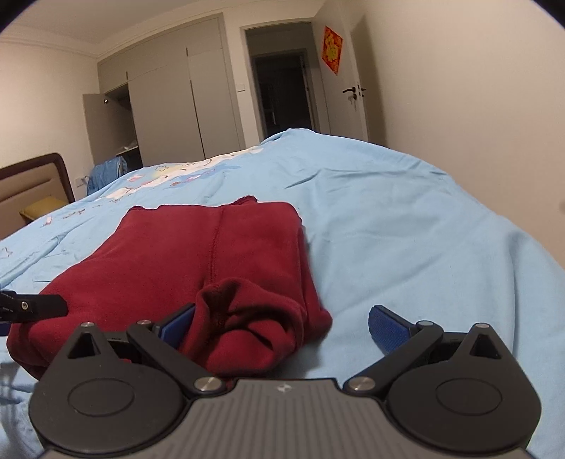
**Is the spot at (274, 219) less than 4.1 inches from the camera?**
No.

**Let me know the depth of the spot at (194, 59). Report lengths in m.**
2.318 meters or so.

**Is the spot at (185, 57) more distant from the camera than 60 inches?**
Yes.

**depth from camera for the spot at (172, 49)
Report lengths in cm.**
It's 223.1 centimeters away.

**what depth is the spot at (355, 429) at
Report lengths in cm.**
Approximately 4.6 centimeters.

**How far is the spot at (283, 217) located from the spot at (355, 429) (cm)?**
It's about 20.6 centimeters.

